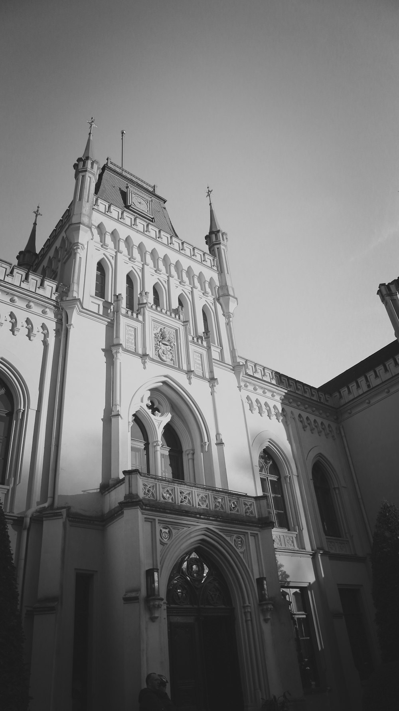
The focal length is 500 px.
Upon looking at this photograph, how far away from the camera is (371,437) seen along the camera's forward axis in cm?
2178

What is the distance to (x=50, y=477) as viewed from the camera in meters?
12.8

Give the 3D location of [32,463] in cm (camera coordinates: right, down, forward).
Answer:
(-426, 277, 1280)

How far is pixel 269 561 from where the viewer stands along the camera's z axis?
13914 mm

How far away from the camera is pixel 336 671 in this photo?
15.8 m

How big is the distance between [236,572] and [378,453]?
1016cm

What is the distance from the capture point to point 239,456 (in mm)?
17328

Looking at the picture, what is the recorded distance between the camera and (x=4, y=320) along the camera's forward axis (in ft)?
47.4

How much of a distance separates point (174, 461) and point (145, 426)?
1.57 metres

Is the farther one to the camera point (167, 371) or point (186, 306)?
point (186, 306)

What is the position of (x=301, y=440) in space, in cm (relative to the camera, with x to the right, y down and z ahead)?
(424, 356, 2095)

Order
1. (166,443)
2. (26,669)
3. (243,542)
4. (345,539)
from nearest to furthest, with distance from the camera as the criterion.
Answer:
(26,669) < (243,542) < (166,443) < (345,539)

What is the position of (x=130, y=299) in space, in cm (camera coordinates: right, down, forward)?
(-262, -212, 1895)

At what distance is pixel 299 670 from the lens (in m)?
13.5

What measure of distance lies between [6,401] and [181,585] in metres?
6.74

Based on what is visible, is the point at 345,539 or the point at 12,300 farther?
the point at 345,539

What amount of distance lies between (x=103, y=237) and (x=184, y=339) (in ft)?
16.6

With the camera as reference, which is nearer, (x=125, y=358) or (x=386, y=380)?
(x=125, y=358)

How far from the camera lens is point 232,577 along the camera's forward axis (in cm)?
1357

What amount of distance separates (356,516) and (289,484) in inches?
146

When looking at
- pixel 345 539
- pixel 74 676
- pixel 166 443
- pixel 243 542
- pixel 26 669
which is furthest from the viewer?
pixel 345 539

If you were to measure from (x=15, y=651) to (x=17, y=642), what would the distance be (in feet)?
0.55

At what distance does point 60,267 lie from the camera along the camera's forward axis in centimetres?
1844
